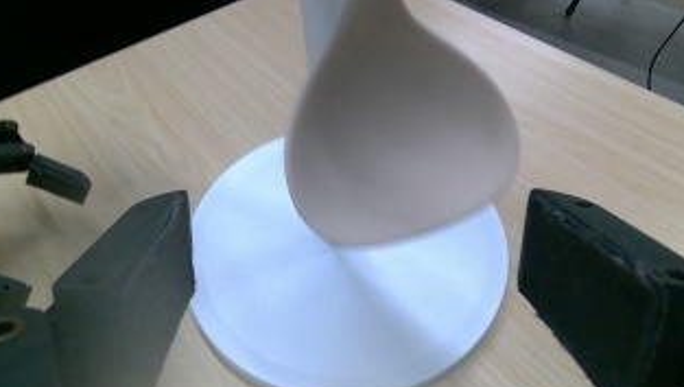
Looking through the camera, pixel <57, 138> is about 40.9 cm away.
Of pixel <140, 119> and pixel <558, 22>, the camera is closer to pixel <140, 119>.
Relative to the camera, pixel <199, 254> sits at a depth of 30.7 cm.
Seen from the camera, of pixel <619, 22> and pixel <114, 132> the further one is pixel <619, 22>.
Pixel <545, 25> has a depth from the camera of 179.4 cm.
